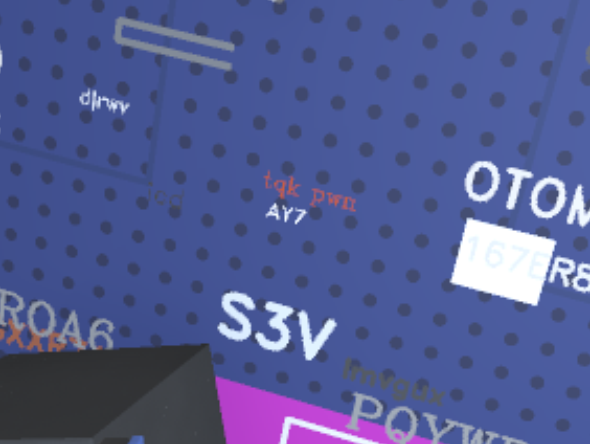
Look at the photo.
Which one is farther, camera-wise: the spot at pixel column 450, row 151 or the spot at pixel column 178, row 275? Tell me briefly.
That would be the spot at pixel column 178, row 275.
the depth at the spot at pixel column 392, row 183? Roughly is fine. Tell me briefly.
The depth is 27 centimeters.
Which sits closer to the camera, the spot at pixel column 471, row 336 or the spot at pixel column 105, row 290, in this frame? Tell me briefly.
the spot at pixel column 471, row 336
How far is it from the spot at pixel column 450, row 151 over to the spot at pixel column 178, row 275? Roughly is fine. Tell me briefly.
12 centimeters or so.
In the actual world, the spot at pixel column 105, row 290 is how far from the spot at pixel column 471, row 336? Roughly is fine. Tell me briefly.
Just about 16 centimeters.
